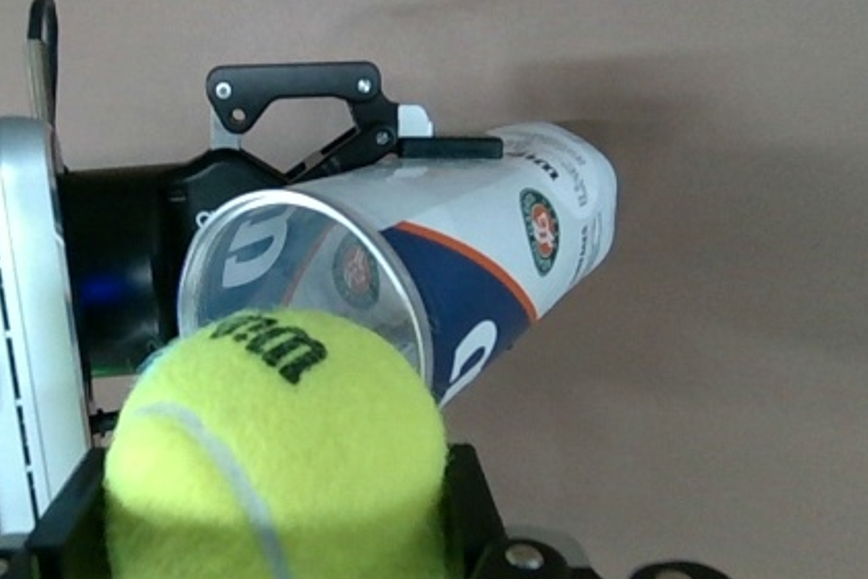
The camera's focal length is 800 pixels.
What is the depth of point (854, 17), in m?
0.296
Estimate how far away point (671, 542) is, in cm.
36.5
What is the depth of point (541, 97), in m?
0.366
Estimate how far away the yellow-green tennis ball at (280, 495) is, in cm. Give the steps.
True size ≈ 5.3 cm
Endpoints: (108, 495), (440, 495)
Apparent size = 440 − 108 = 332 px
Distance from the camera = focal length × true size / apparent size = 800 × 5.3 / 332 = 12.8 cm
